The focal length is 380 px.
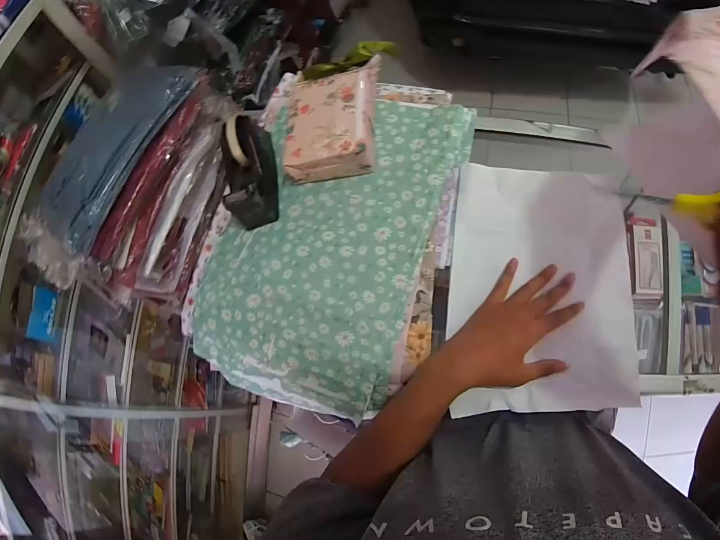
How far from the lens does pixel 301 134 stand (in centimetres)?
51.5

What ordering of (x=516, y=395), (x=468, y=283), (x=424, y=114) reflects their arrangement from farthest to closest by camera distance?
1. (x=424, y=114)
2. (x=468, y=283)
3. (x=516, y=395)

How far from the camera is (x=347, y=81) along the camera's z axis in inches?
20.40

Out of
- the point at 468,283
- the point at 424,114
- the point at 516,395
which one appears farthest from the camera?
the point at 424,114

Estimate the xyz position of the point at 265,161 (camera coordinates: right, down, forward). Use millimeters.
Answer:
(-149, -160, 557)

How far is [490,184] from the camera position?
48.2cm

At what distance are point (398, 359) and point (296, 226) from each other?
0.237 meters

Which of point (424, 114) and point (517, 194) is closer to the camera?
point (517, 194)

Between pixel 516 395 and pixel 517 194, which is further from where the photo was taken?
pixel 517 194

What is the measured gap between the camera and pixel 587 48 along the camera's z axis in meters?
1.256

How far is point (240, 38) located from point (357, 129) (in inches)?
40.70

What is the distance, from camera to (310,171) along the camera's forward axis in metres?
0.531

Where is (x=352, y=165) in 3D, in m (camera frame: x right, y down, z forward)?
(-0.012, -0.142, 0.513)

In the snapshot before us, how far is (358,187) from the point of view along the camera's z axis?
1.756 ft

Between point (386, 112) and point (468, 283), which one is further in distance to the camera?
point (386, 112)

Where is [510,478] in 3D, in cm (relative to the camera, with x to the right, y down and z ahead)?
(12.0, 18.9, 28.1)

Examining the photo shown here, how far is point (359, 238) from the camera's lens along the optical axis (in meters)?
0.506

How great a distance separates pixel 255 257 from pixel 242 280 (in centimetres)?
3.9

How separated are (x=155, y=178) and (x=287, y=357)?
0.315 m

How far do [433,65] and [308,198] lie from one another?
1487 millimetres

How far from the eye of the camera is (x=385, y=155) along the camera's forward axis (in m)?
0.537

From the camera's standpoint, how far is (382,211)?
51.0cm

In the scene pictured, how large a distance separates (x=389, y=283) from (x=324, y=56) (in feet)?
5.365
